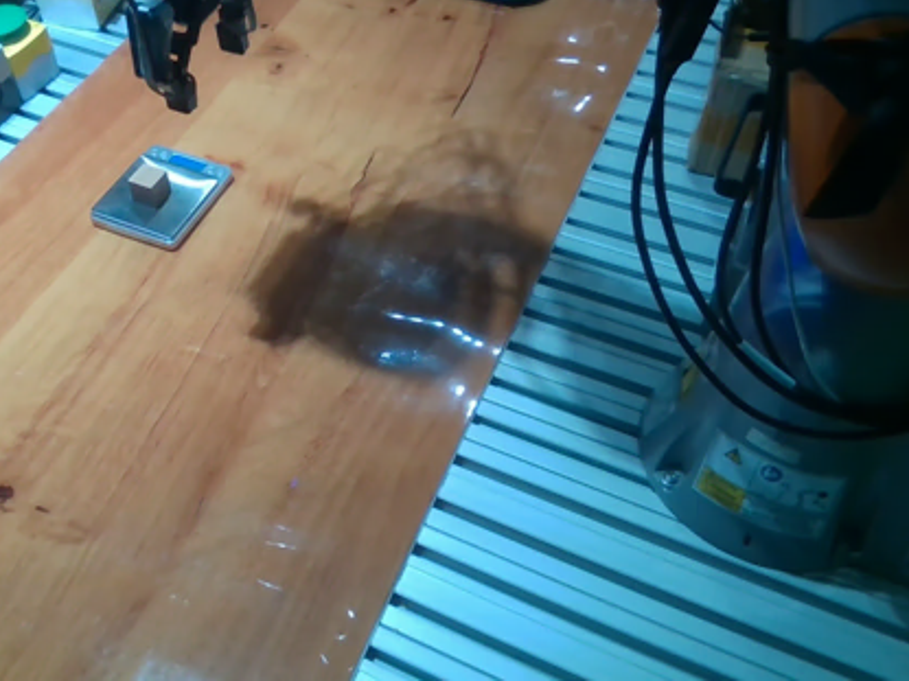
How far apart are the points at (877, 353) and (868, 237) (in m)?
0.184
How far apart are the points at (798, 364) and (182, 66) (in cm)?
49.1
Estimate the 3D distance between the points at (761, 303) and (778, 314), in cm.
1.4
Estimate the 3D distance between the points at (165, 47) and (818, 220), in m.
0.462
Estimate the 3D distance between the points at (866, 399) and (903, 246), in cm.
19.4
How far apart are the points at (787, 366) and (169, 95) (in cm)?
49.4
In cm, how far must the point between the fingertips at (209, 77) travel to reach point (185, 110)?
4.8
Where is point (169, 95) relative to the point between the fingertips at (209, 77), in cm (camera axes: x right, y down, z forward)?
-2.5, 2.4, -4.7
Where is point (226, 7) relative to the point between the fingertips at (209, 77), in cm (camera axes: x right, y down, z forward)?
1.5, -5.8, -0.4
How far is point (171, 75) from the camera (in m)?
0.767
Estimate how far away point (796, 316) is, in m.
0.672
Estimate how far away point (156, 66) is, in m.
0.767
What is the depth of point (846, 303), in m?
0.532
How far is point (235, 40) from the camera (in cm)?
86.0
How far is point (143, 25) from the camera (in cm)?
73.5
